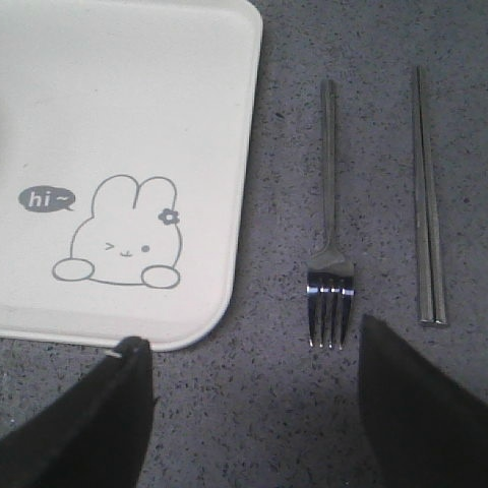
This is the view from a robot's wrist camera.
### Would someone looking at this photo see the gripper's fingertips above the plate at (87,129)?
No.

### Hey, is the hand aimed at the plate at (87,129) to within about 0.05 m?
No

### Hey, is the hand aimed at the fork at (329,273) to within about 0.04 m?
No

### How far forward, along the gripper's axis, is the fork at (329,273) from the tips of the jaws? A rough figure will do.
15 cm in the pointing direction.

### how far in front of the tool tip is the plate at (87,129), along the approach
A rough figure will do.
Something like 22 cm.

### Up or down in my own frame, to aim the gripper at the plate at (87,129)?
The gripper should go up.

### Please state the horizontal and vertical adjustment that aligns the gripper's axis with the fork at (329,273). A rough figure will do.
Move the gripper 4 cm right and 4 cm down.

